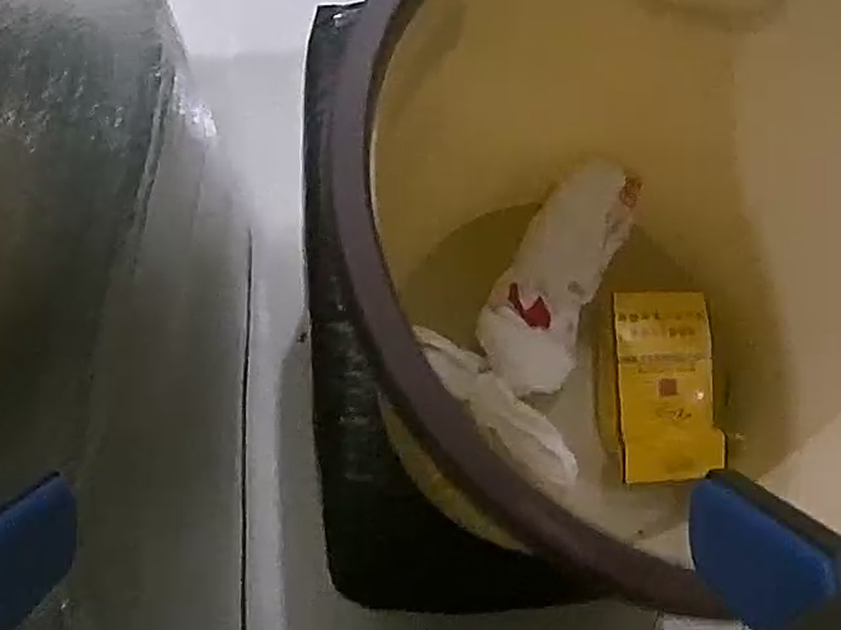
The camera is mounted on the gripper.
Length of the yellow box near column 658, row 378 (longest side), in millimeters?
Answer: 100 mm
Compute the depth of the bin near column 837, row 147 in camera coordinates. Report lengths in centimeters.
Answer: 36.7 cm
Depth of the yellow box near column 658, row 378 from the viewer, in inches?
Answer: 18.5 in
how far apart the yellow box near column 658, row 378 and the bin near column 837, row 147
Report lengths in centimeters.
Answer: 15.9 cm
